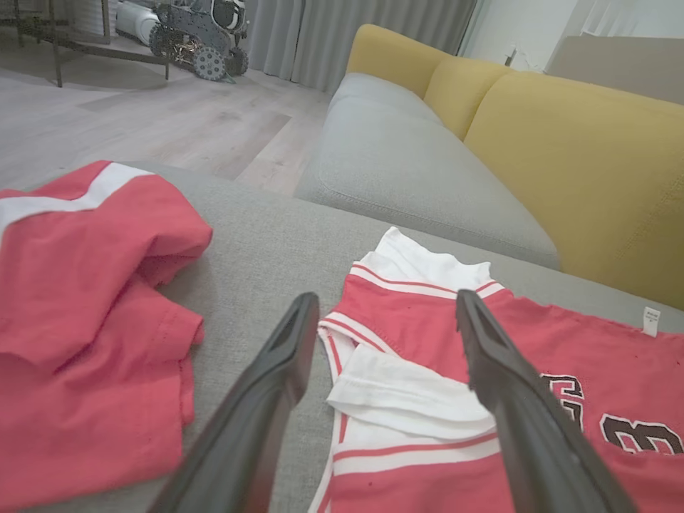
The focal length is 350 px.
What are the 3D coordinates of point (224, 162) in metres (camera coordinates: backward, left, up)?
(-1.426, 0.449, 0.365)

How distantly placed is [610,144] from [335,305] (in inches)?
30.17

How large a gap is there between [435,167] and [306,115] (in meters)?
1.882

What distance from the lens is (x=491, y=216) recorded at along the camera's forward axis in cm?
68.7

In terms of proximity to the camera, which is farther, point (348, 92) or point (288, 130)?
point (288, 130)

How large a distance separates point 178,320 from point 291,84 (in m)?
3.487

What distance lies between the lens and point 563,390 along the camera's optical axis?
256 millimetres

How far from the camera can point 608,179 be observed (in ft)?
2.192

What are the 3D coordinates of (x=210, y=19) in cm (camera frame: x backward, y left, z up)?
(-251.5, 89.1, 161.9)

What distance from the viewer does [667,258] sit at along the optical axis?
0.590 metres

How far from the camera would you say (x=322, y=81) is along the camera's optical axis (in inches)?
135.38

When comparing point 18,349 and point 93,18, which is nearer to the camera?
point 18,349

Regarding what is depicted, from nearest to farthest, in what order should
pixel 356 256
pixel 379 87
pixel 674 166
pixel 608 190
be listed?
pixel 356 256, pixel 674 166, pixel 608 190, pixel 379 87

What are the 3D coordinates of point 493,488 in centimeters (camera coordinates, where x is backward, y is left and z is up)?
(-18.4, -8.6, -13.4)

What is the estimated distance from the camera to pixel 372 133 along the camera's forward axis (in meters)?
0.944

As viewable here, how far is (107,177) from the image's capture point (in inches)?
11.98

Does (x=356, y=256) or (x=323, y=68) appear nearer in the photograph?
(x=356, y=256)

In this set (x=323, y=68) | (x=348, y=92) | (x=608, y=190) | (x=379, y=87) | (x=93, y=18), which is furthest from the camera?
(x=323, y=68)

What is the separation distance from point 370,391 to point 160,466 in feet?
0.368

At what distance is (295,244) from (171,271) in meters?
0.125

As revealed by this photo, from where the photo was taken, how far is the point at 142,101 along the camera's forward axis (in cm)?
176.6

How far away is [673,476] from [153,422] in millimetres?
336

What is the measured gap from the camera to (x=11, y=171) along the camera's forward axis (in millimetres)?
1014
